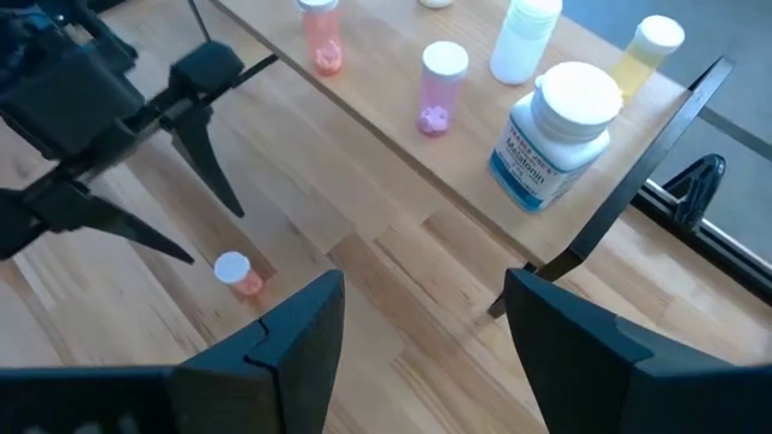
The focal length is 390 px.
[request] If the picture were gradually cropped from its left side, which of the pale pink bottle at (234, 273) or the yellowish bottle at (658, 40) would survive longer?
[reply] the yellowish bottle
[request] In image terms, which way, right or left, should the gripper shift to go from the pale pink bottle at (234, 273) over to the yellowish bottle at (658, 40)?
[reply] right
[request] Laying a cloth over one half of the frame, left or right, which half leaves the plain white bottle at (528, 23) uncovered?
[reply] left
